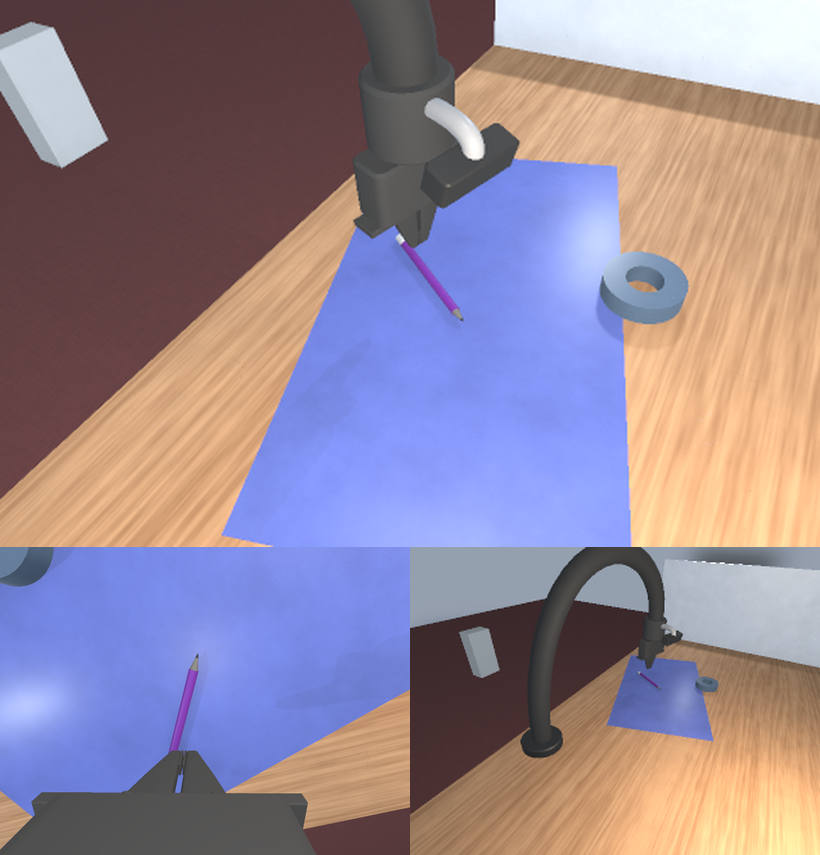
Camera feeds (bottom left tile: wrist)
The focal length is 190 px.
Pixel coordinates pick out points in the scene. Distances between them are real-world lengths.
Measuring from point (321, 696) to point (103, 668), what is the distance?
18.9 centimetres

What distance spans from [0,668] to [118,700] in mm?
103

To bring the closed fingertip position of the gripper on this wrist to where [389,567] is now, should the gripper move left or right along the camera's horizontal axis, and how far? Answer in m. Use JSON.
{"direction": "right", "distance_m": 0.146}

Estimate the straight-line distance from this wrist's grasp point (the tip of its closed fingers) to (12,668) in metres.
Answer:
0.169

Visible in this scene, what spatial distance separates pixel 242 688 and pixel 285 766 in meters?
0.092

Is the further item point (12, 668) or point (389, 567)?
point (12, 668)

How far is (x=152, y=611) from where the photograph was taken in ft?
0.491

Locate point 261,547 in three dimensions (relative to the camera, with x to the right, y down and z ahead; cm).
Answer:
(4.0, -10.8, 13.6)

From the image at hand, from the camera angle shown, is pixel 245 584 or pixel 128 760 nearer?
pixel 245 584

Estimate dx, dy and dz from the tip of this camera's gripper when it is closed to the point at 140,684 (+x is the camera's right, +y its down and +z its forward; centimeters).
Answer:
(-4.3, -5.1, 3.9)

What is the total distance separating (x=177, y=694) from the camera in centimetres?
16.9

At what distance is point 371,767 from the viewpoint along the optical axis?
0.188 meters

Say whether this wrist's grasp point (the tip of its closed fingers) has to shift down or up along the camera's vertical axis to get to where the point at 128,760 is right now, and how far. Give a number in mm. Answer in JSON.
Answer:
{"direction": "down", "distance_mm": 23}

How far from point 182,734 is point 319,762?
0.137 meters

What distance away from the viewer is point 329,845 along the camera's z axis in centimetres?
142.1

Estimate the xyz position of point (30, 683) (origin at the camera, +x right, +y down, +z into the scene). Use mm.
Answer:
(-153, -15, 169)

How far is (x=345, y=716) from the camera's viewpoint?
0.172 metres

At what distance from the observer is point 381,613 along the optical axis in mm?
147

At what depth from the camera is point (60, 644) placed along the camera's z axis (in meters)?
0.158

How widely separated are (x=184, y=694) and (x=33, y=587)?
0.139 metres

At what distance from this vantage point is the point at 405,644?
153 millimetres

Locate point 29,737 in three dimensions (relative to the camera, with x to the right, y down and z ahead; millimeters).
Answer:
(-169, 35, 185)

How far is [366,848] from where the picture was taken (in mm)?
1422

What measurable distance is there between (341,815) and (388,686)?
0.142 meters
